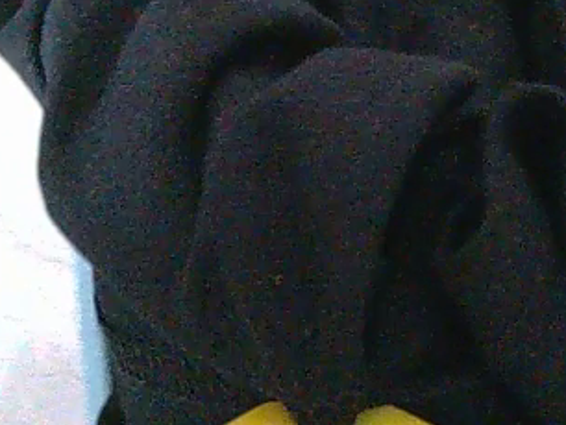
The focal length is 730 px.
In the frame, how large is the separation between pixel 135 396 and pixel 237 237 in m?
0.044

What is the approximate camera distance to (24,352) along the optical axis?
0.239 m

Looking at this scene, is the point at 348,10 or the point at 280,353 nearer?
the point at 280,353

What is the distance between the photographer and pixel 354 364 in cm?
8.3

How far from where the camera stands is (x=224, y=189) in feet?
0.279

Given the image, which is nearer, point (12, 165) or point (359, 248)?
point (359, 248)

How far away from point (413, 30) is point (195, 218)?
6.2cm

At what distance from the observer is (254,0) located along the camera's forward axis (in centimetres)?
10.0

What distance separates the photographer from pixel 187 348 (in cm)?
9.5

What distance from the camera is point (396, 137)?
0.085 m

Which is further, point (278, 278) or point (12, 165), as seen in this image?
point (12, 165)

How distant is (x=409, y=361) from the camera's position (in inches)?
3.84

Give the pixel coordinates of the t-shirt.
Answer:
(476, 156)

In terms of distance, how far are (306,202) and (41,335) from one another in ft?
0.587

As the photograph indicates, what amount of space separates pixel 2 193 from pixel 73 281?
0.043 meters

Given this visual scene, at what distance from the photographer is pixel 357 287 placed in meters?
0.083

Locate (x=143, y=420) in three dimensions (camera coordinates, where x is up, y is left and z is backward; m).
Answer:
(-0.033, 0.022, -0.117)

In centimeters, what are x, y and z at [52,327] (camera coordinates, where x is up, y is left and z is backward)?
(-3.7, 7.4, -24.0)
